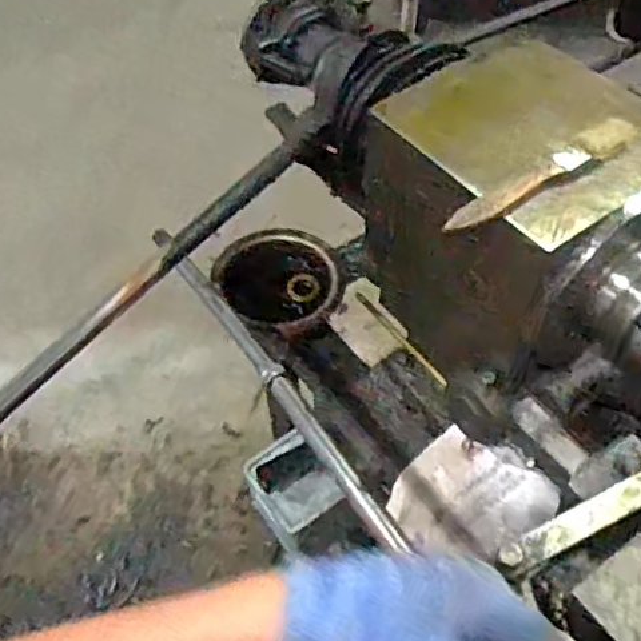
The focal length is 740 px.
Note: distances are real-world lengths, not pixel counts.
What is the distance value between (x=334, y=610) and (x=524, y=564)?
18.7cm

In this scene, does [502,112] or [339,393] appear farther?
[339,393]

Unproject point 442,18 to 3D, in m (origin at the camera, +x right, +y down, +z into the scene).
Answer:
(0.382, -0.946, 2.300)

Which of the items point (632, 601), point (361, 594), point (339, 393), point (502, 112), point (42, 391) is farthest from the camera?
point (42, 391)

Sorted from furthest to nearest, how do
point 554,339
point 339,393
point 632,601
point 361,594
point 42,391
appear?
point 42,391, point 339,393, point 554,339, point 632,601, point 361,594

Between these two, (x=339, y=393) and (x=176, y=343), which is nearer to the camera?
(x=339, y=393)

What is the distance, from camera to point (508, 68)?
0.529 m

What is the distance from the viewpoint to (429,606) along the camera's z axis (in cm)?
32.0

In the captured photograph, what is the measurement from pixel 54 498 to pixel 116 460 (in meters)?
0.145

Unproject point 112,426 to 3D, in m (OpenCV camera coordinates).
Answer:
(-0.435, 0.221, 1.548)

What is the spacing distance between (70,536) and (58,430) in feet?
0.707

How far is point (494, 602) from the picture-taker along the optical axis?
0.330 meters

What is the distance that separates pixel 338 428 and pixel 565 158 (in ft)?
1.191

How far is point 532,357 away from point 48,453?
1187mm

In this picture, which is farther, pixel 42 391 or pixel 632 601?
pixel 42 391

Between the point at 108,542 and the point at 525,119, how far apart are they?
1.201m

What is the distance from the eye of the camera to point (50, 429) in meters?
1.480

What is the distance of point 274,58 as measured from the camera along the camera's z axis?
0.668m

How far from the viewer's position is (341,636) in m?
0.308

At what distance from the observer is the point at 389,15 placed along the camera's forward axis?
231.5 cm

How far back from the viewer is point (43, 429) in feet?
4.838

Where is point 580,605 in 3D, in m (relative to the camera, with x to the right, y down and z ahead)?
(0.153, 0.169, 0.460)

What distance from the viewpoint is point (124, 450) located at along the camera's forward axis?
155.5 cm
